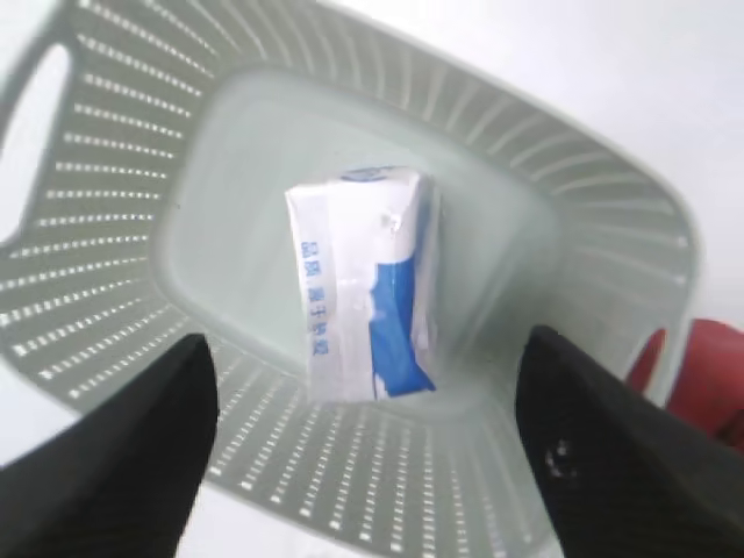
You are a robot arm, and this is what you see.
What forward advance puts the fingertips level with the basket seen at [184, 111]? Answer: It's 6.4 in.
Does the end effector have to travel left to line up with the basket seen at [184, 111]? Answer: Yes.
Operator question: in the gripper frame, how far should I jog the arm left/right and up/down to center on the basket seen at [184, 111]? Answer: You'd move 3.1 in left and 1.1 in up.
